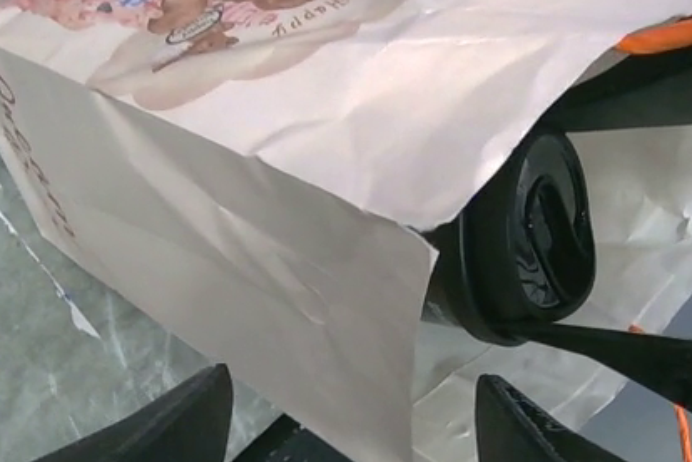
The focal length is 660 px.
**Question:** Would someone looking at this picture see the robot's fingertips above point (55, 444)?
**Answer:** yes

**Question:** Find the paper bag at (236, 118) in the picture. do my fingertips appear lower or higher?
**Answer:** lower

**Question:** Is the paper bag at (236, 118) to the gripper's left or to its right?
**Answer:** left

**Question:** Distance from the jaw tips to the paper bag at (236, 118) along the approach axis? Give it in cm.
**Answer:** 5.3 centimeters

